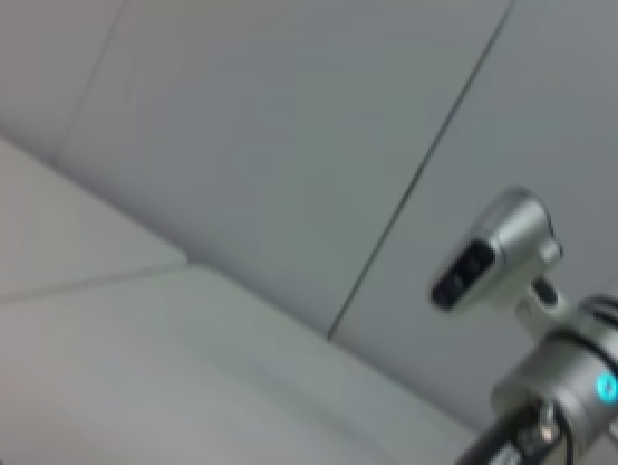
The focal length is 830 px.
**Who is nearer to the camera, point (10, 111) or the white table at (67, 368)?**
the white table at (67, 368)

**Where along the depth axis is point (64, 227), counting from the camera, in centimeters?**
78.9 cm

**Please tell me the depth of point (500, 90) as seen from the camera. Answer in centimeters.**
82.8 cm

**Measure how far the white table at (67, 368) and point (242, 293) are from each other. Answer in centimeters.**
34.4 cm

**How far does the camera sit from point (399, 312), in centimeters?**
87.4 cm

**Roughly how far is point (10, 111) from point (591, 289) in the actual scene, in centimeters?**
67.5 cm

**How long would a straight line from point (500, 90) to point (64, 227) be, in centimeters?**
44.4 cm

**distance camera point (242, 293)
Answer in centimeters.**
87.2 cm

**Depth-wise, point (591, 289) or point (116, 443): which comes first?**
point (116, 443)

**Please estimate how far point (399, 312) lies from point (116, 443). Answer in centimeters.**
44.2 cm

